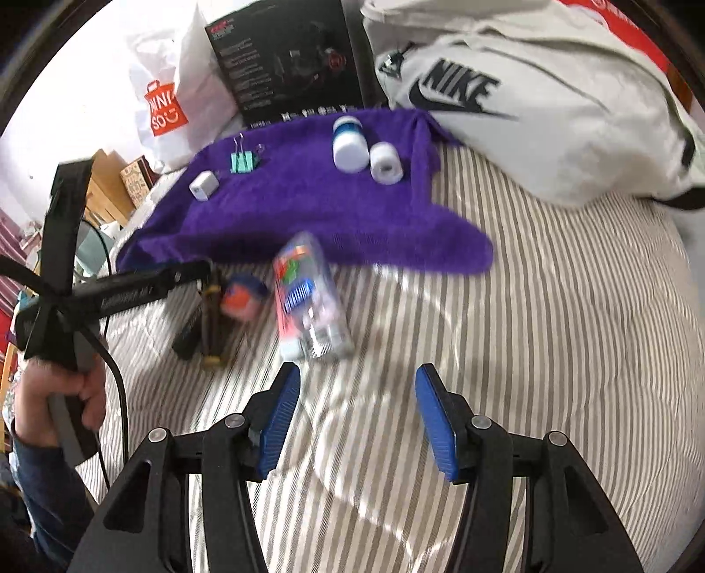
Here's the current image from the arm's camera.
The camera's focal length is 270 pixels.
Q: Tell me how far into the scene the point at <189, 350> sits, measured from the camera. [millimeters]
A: 193 mm
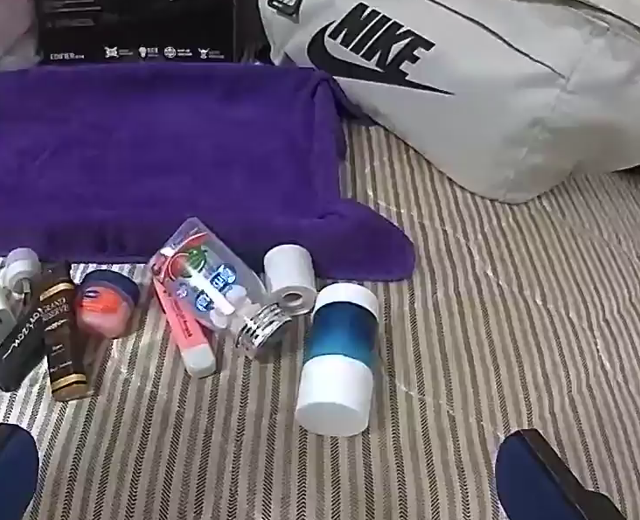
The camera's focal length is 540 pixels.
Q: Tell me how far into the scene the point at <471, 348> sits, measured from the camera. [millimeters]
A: 309 mm
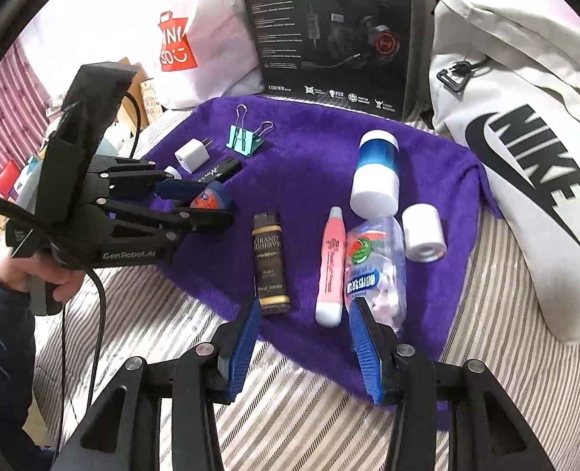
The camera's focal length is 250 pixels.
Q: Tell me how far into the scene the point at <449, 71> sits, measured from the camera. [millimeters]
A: 158 mm
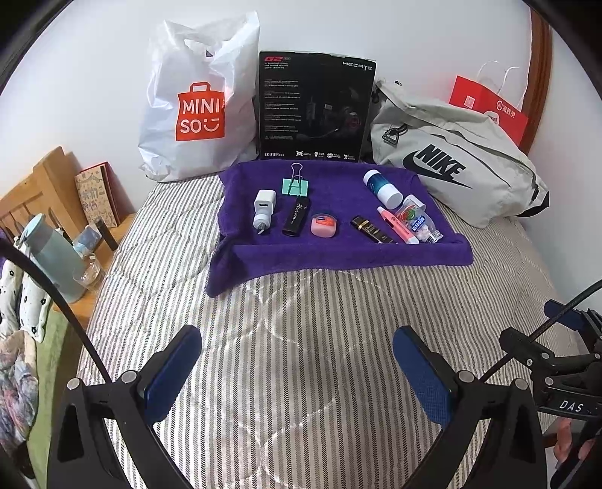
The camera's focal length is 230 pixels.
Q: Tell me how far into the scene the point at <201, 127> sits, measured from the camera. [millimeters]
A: 312 mm
